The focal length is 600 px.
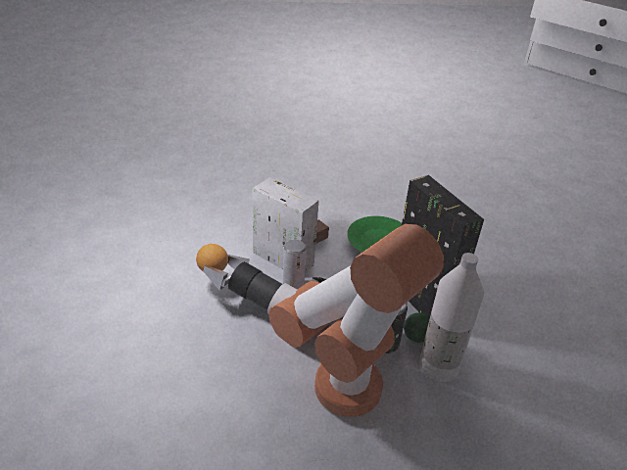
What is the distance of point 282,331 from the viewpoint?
4.348 ft

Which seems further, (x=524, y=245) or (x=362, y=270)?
(x=524, y=245)

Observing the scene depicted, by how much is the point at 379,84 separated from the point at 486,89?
0.45 m

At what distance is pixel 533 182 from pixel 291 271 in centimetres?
95.2

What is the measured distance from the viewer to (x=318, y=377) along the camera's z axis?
122.1cm

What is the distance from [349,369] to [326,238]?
1.912ft

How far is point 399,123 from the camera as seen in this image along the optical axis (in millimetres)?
2187

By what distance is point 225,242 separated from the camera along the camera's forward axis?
159.8 centimetres

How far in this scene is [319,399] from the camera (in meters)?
1.21

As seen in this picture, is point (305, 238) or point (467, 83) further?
point (467, 83)

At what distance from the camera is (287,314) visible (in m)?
1.28

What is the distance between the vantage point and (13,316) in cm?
134.9

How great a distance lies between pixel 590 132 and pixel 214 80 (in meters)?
1.46

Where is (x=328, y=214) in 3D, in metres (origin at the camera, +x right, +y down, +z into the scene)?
(0.044, -0.058, 1.721)

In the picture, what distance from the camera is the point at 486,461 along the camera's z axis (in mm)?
1131

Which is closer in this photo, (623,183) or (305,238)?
(305,238)

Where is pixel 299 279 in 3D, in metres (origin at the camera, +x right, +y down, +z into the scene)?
(-0.034, 0.107, 1.428)
